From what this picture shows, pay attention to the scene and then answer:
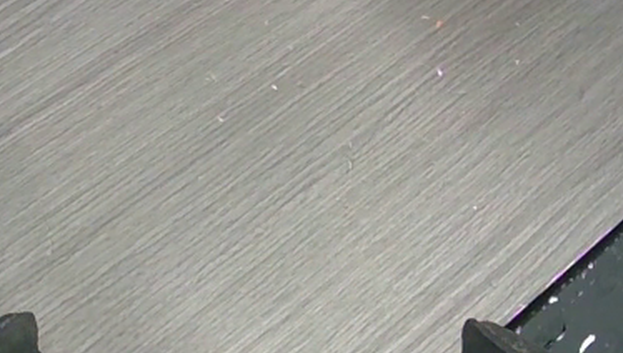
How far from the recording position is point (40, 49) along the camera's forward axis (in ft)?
1.16

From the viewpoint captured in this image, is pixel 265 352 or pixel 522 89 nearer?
pixel 265 352

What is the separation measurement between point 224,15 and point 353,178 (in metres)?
0.11

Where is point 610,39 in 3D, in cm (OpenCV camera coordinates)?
(17.6, -8.0, 44.9)

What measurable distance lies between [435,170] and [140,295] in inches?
6.66

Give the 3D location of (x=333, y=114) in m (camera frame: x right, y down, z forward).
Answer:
(0.011, -0.032, 0.387)

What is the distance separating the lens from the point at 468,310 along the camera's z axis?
0.38m

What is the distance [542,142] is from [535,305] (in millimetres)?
92

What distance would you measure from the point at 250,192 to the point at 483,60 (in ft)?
0.52

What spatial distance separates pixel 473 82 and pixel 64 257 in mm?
240

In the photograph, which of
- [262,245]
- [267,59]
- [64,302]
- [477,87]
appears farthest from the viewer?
[477,87]

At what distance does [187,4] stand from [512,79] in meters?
0.19

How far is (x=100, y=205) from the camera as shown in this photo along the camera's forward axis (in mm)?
340

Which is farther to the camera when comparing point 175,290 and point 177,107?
point 177,107

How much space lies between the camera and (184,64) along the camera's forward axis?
37.2cm

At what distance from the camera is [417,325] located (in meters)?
0.37

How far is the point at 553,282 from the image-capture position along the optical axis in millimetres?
394

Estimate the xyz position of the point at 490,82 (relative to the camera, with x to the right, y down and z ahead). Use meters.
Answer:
(0.099, -0.052, 0.418)

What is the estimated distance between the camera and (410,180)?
388 millimetres

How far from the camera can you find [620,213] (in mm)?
417

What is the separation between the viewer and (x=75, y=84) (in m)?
0.35

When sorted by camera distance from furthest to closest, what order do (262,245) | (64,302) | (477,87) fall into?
(477,87) > (262,245) > (64,302)

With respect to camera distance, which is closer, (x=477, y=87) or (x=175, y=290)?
(x=175, y=290)
